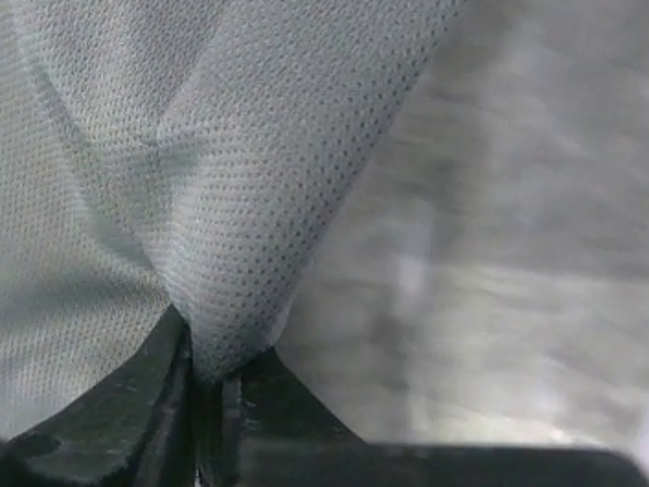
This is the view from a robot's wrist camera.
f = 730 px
the surface at [171, 263] distance from viewpoint	12.8 centimetres.
range to the surface at [61, 169]	14.7 centimetres.
the surface at [273, 90] depth (from camera)	11.3 centimetres.
